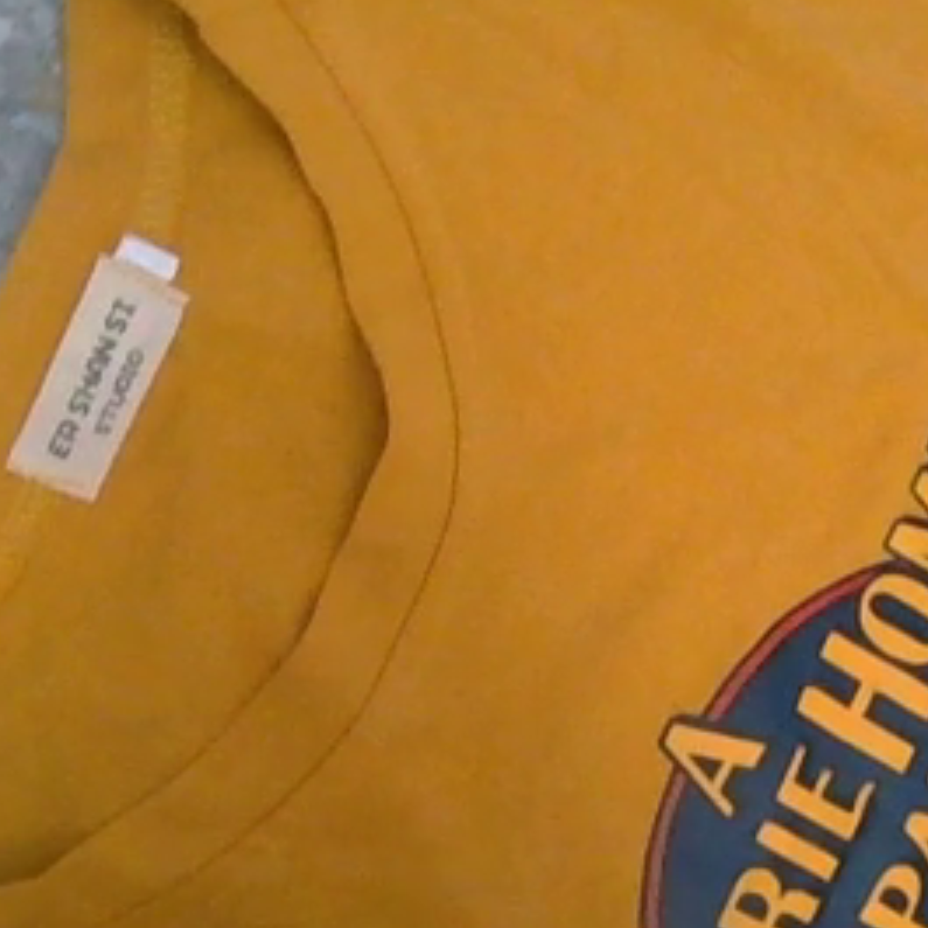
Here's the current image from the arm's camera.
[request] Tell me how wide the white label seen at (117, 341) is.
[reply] 1.6 cm
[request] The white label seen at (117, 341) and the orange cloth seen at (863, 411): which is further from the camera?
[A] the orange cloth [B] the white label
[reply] A
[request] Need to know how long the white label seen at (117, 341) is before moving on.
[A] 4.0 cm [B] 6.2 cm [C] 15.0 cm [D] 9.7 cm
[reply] A
